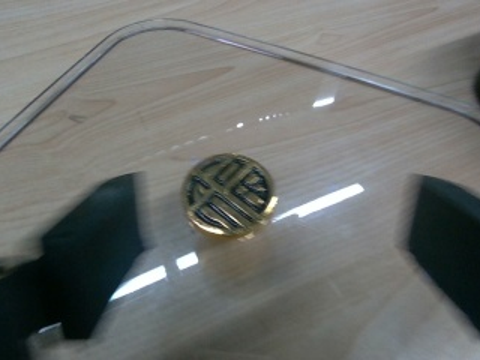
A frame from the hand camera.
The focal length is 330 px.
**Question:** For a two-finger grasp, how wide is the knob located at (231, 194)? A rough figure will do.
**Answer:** Roughly 3 centimetres.

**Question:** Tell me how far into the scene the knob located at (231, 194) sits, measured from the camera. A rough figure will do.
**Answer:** Roughly 11 centimetres.

